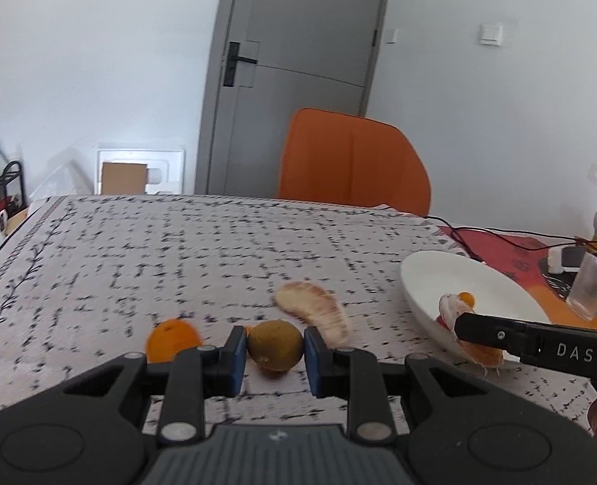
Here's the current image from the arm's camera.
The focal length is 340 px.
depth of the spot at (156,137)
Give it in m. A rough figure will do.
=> about 1.54 m
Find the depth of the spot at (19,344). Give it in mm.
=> about 186 mm
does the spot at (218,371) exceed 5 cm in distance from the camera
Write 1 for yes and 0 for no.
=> 1
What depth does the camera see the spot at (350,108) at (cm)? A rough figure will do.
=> about 177 cm
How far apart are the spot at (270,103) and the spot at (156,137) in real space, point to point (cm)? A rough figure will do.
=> about 61 cm
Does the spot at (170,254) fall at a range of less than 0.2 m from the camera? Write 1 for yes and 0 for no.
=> 0
